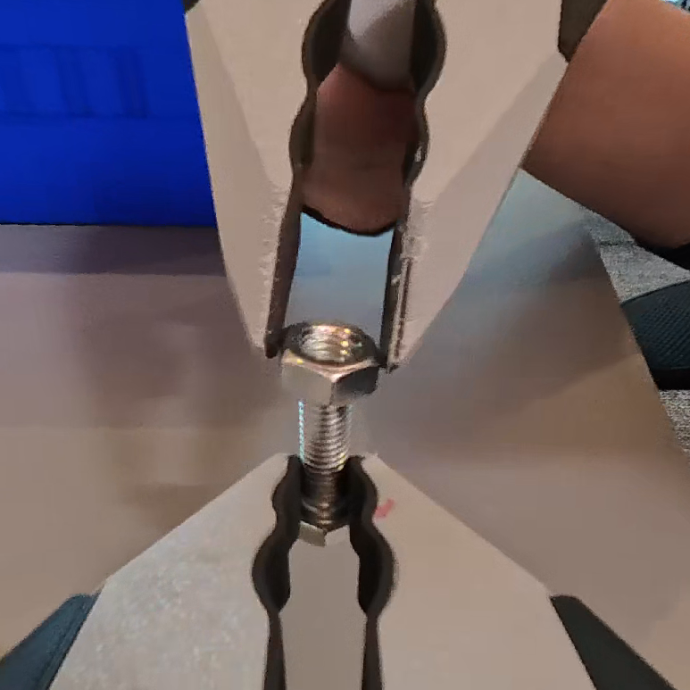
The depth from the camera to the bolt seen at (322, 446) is 0.130 m.
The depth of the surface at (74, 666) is 0.077 m.
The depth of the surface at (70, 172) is 0.341 m.
